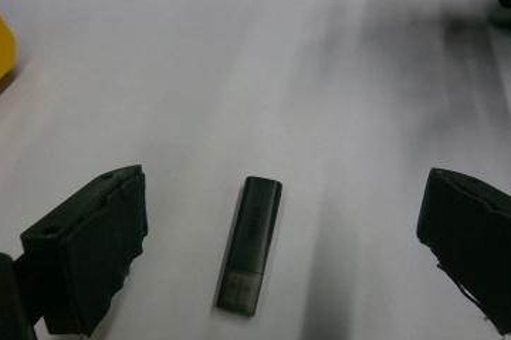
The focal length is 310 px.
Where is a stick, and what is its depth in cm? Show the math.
Location: (251, 245)
Edges: (235, 310), (264, 179)
Apparent size = sqrt((264 - 235)^2 + (310 - 179)^2) = 134 px
Physical size: about 5.9 cm
Distance from the camera = focal length * physical size / apparent size = 310 * 5.9 / 134 = 13.6 cm
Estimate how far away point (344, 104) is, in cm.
19.2
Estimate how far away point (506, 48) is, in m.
0.228
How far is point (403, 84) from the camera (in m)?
0.204
